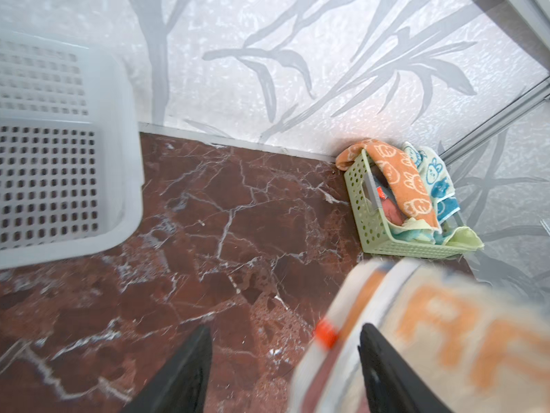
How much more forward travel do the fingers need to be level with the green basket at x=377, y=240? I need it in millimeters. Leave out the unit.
311
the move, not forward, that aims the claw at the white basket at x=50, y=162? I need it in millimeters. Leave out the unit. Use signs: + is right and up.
[-299, 1]
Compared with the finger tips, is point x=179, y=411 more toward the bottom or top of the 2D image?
bottom
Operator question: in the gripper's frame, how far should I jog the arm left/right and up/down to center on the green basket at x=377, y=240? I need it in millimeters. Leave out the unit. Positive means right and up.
[183, -170]
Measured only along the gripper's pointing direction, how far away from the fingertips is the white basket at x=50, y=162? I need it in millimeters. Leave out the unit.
231
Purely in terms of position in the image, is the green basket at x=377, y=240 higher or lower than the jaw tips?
higher
